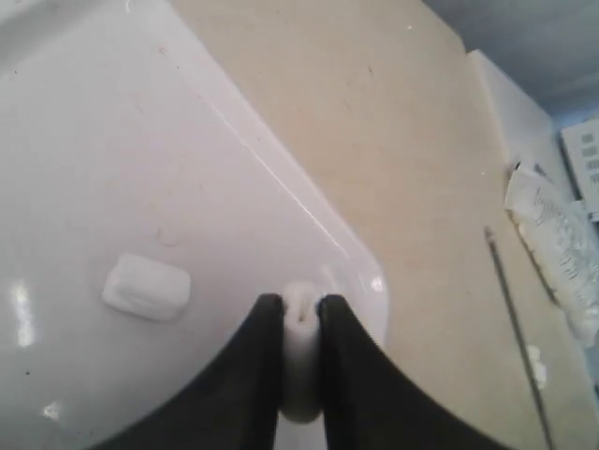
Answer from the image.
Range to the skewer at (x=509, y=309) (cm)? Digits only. 55
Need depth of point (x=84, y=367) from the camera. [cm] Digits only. 15
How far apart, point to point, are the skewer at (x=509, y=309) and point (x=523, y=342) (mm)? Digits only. 41
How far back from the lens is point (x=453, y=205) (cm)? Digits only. 51
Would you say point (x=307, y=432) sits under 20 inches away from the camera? Yep.
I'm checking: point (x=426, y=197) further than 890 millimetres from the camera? Nope.
